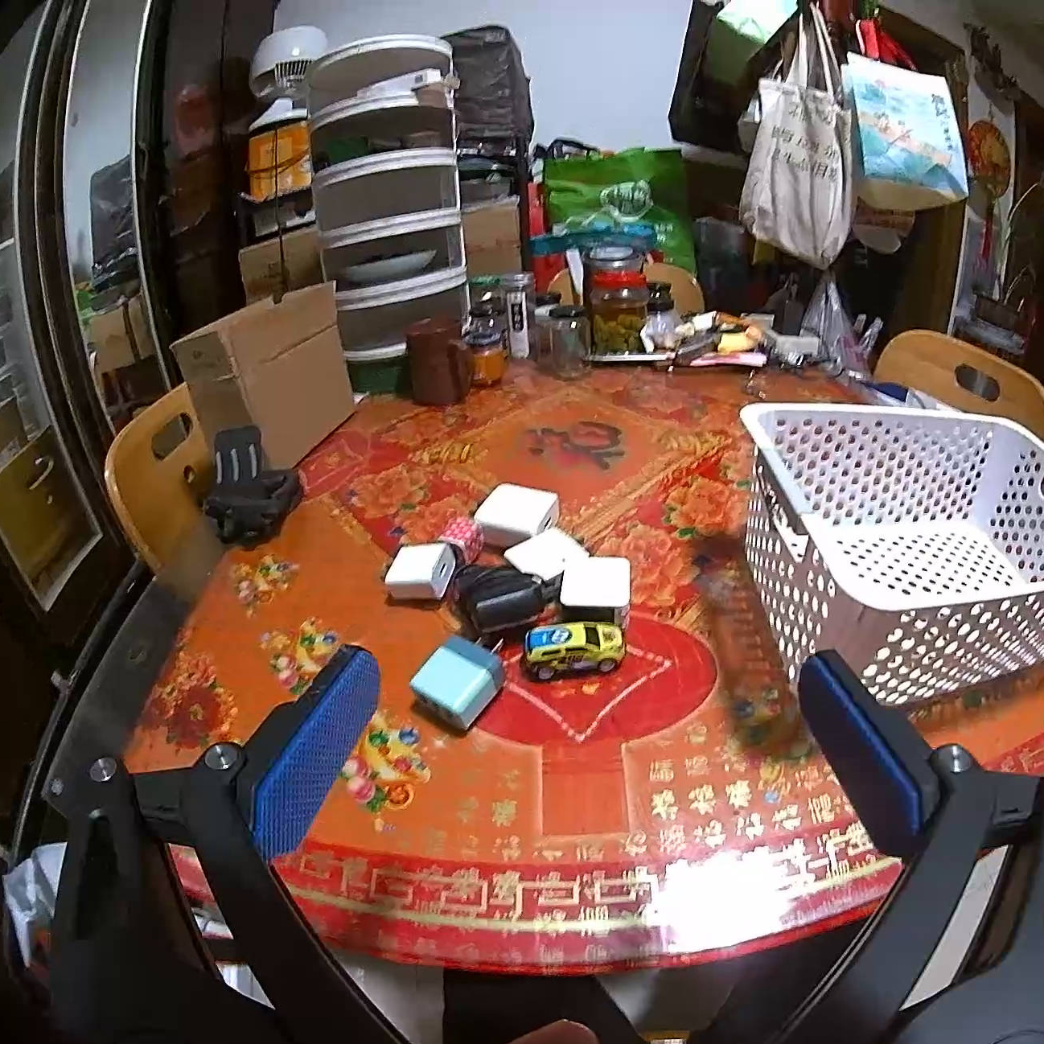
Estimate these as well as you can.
[request] The black adapter seen at [502, 600] — depth? Round it. Answer in a sentence.
[reply] The distance from the camera to the black adapter seen at [502, 600] is 31cm.
[request] How much distance separates the camera from the black clip stand seen at [245, 491]? Round it. Answer in a sentence.
[reply] The black clip stand seen at [245, 491] has a depth from the camera of 42cm.
[request] Say the depth of the brown mug seen at [437, 362]. Round it. Answer in a sentence.
[reply] The distance between the lens and the brown mug seen at [437, 362] is 65cm.
[request] How far do you reckon the cardboard box seen at [269, 371] is from the black clip stand seen at [245, 491]? Round it. Answer in a sentence.
[reply] The estimated distance from the black clip stand seen at [245, 491] to the cardboard box seen at [269, 371] is 16cm.
[request] I need to know which of the yellow toy car seen at [573, 647] and the white perforated basket seen at [933, 563] is farther from the camera. Answer in a sentence.
[reply] When the yellow toy car seen at [573, 647] and the white perforated basket seen at [933, 563] are compared by camera distance, the farther is the white perforated basket.
[request] whats closer to the camera the cardboard box seen at [269, 371] or the light blue charger seen at [456, 683]
Answer in a sentence.
[reply] The cardboard box seen at [269, 371] and the light blue charger seen at [456, 683] differ in depth, and the closer of them is the light blue charger.
[request] What's the span of the yellow toy car seen at [573, 647] along its longest direction? Round it. Answer in a sentence.
[reply] The longest visible dimension of the yellow toy car seen at [573, 647] is 7cm.
